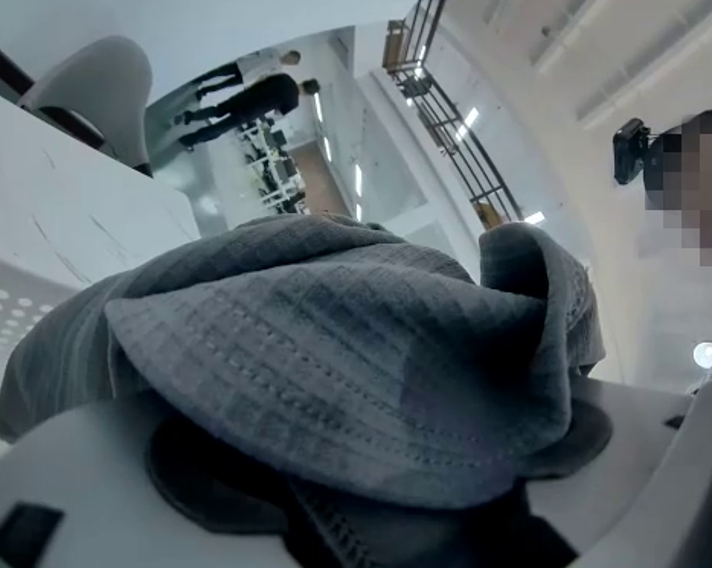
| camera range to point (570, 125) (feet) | 9 |
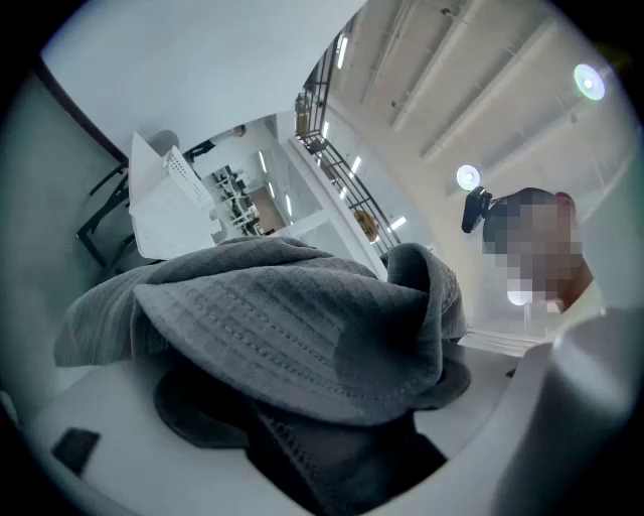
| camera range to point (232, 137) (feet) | 12 |
